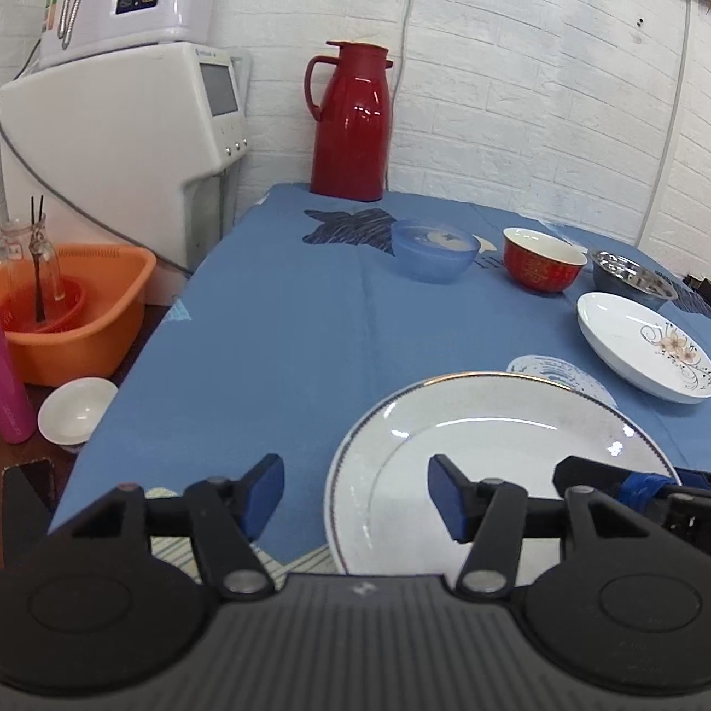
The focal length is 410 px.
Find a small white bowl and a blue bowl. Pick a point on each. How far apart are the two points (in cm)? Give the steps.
Small white bowl: at (73, 411), depth ≈ 40.1 cm
Blue bowl: at (429, 252), depth ≈ 39.9 cm
Offset across the image ≈ 45.4 cm
Depth offset = 40.1 - 39.9 = 0.2 cm
Total distance = √(offset across the image² + depth offset²) = √(45.4² + 0.2²) = 45.4 cm
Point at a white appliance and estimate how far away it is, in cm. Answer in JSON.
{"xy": [140, 139], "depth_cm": 48.2}
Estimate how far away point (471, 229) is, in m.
0.64
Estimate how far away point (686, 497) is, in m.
0.10
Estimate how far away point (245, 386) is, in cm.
26.3
